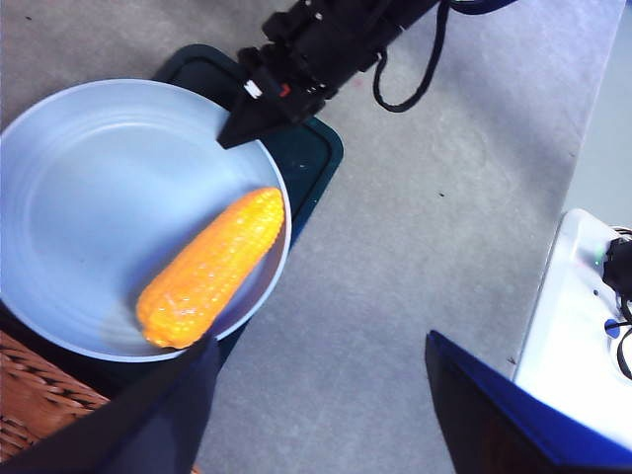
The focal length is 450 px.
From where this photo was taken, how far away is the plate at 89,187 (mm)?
around 325 millimetres

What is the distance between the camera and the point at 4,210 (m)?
around 0.290 metres

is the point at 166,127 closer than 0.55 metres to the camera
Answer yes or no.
yes

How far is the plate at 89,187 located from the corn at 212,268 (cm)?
around 11.4 centimetres

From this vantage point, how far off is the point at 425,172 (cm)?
around 43.2 centimetres

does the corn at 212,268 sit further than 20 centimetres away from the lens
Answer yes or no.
yes

